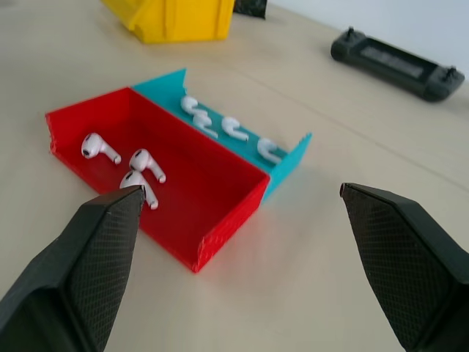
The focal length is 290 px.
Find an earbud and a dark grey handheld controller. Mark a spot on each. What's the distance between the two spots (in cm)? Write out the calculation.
Earbud: at (142, 160), depth ≈ 23.1 cm
Dark grey handheld controller: at (434, 82), depth ≈ 47.0 cm
Offset in the image plane ≈ 42.8 cm
Depth offset = 47.0 - 23.1 = 23.9 cm
Straight-line distance = sqrt(offset in the image plane^2 + depth offset^2) = sqrt(42.8^2 + 23.9^2) = 49.0 cm
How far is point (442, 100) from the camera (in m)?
0.476
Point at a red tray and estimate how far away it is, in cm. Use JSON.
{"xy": [212, 190], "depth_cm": 23.8}
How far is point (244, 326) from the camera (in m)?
0.169
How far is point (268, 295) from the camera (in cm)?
18.5
